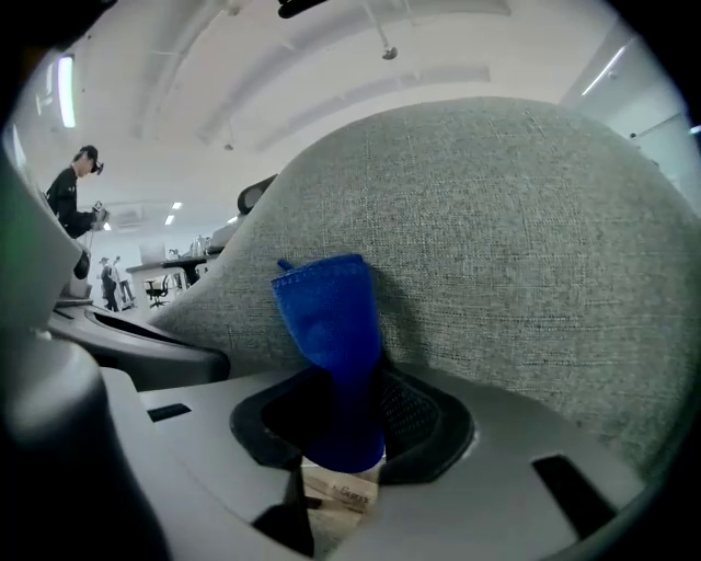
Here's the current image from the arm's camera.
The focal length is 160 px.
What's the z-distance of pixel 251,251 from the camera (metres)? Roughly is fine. 0.11 m.
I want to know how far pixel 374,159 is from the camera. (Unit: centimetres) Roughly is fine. 9 cm.
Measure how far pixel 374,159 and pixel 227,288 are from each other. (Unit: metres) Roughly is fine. 0.14 m.
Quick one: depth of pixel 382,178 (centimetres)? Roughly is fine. 9 cm.
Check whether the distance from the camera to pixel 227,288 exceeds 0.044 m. Yes.
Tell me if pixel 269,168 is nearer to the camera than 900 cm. Yes.
